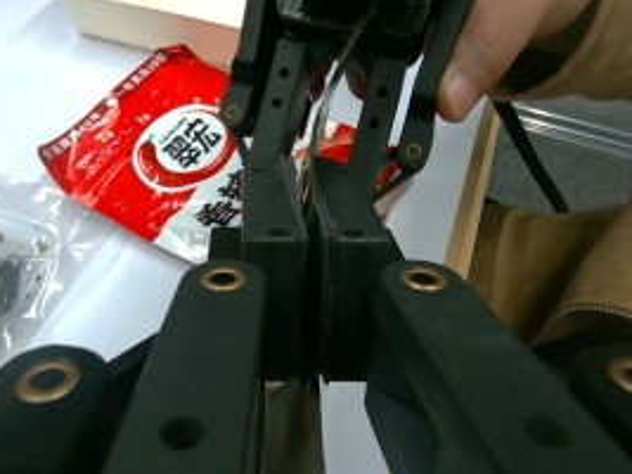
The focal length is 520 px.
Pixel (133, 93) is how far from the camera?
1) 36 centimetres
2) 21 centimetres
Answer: 1)
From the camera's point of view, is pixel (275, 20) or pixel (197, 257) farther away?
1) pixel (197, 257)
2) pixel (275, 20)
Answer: 1)
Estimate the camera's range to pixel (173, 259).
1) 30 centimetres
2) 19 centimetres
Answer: 1)
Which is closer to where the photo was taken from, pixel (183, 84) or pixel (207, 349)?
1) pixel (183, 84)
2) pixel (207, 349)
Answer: 2)
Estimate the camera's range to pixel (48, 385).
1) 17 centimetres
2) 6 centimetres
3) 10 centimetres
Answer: 2)
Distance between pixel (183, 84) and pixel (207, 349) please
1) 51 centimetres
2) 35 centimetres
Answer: 2)
